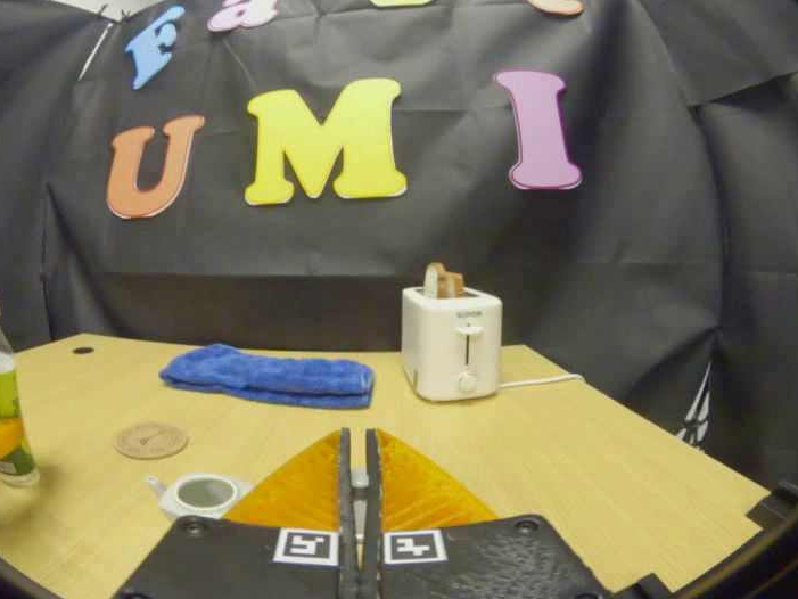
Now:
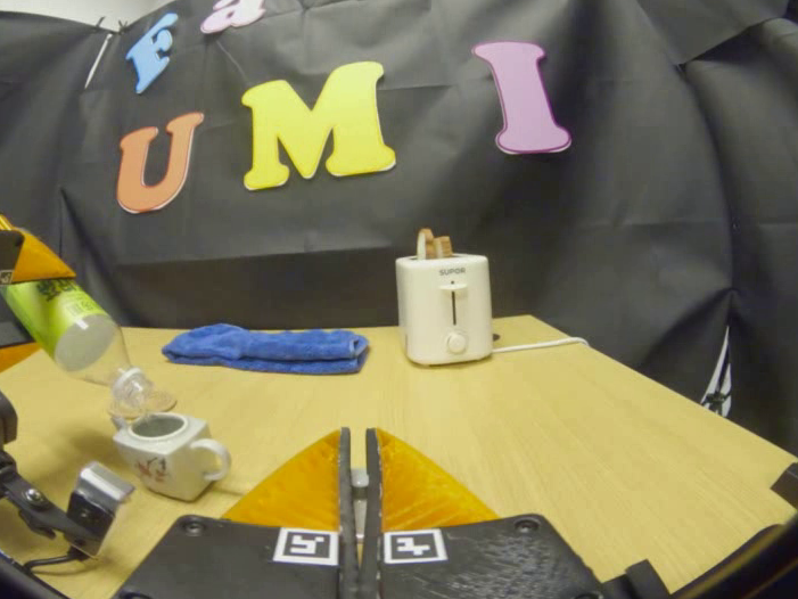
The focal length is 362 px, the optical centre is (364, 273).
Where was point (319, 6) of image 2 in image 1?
[335, 13]
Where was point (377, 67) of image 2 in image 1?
[393, 86]
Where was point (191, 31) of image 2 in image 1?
[197, 27]
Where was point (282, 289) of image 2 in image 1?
[281, 310]
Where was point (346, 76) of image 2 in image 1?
[360, 93]
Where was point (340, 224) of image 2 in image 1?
[345, 248]
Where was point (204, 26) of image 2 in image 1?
[211, 23]
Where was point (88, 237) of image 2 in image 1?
[73, 239]
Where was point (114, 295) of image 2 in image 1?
[99, 303]
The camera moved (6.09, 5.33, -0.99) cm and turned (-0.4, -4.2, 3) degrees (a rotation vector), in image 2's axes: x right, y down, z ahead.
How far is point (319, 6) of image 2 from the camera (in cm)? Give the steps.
Same point in image 1: (335, 13)
Lens distortion: too large to triangulate
Depth ≈ 75.4 cm
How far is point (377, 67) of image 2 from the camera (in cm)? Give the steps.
Same point in image 1: (393, 86)
Lens distortion: too large to triangulate
Depth ≈ 71.6 cm
